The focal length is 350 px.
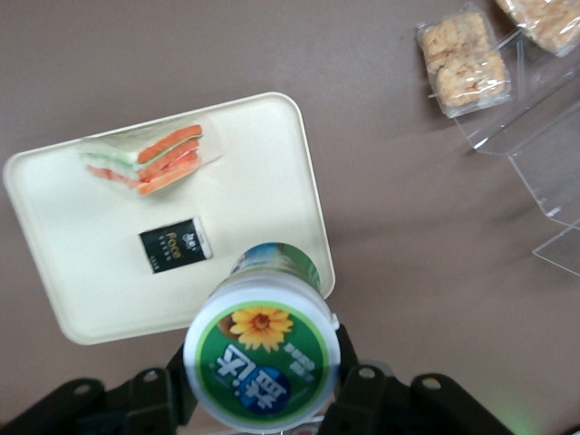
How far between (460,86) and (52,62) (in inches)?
18.48

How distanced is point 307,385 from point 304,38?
0.386m

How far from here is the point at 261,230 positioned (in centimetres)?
44.5

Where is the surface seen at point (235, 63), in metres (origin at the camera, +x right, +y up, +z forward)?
(-0.069, 0.181, 0.409)

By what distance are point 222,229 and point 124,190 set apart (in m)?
0.134

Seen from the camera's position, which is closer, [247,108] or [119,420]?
[119,420]

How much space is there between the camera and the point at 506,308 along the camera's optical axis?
1.490ft

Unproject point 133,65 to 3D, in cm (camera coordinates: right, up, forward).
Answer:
(-19.2, 18.2, 41.4)

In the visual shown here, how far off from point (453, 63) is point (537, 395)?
0.456 m

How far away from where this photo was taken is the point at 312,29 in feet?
1.304

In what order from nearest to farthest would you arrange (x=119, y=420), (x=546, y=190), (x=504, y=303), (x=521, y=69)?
(x=119, y=420) < (x=521, y=69) < (x=546, y=190) < (x=504, y=303)

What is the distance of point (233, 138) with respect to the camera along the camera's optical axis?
0.424 meters

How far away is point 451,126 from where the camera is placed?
0.411m

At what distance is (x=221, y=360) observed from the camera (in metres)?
0.118

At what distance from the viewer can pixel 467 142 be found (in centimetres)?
41.4

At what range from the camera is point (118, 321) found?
48.1 centimetres

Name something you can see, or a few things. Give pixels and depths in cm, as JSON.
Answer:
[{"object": "gum", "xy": [263, 353], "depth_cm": 11.8}]

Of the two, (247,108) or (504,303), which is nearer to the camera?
(247,108)
